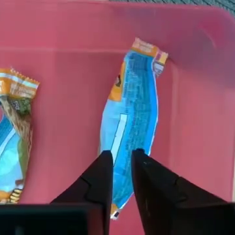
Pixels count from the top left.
Should the gripper go up or down in the onboard camera view so it's aimed squarely at the blue-and-orange bar at [128, 111]? Use a full sentence.

For the jaws to point directly at the blue-and-orange bar at [128, 111], the camera frame direction is up.

The blue-and-orange bar at [128, 111], left or right of the fingertips, and how much? Use a full sentence.

Lining my fingers up with the blue-and-orange bar at [128, 111] takes a sideways move of 8 millimetres right.

Could you estimate how far the blue-and-orange bar at [128, 111] is from the camera? Use a full sentence.

From the lens, the blue-and-orange bar at [128, 111] is about 141 millimetres away.

